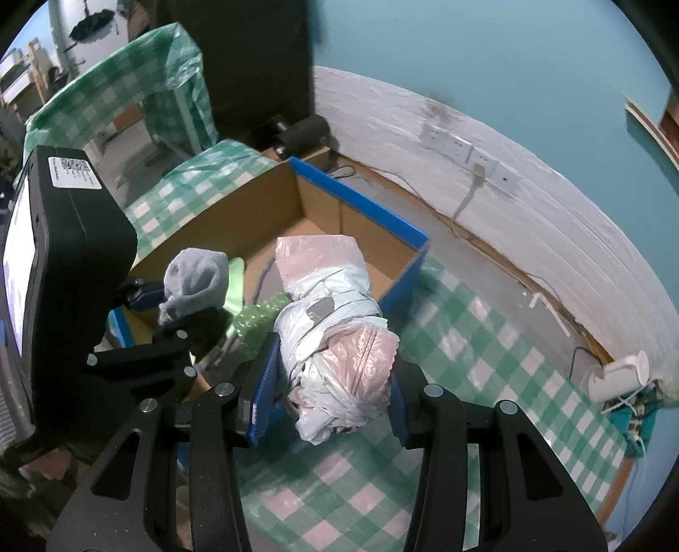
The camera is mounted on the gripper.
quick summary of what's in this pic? A black gripper is holding a crumpled, plastic-wrapped bundle above an open cardboard box with blue edges, on a table with a green-and-white checked cover.
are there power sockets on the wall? Yes, there's a row of white sockets on the lower part of the wall.
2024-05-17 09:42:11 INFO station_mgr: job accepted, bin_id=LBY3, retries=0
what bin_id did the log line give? The bin_id is LBY3.
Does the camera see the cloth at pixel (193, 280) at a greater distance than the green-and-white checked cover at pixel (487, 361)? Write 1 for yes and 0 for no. 0
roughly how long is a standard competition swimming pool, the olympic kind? An Olympic pool is 50 metres long.
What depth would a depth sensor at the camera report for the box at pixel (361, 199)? ~11.2 inches
